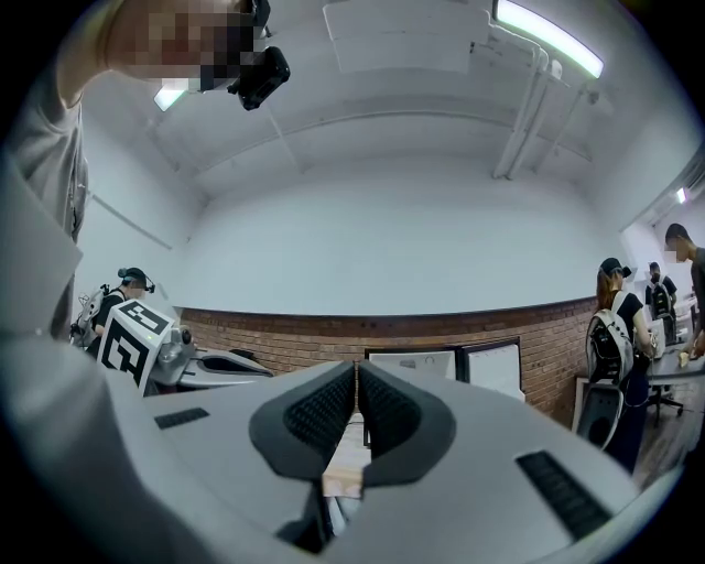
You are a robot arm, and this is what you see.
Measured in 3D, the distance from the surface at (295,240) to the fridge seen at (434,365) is 132.8 centimetres.
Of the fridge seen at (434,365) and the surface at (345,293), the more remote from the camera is the surface at (345,293).
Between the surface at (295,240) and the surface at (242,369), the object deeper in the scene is the surface at (295,240).
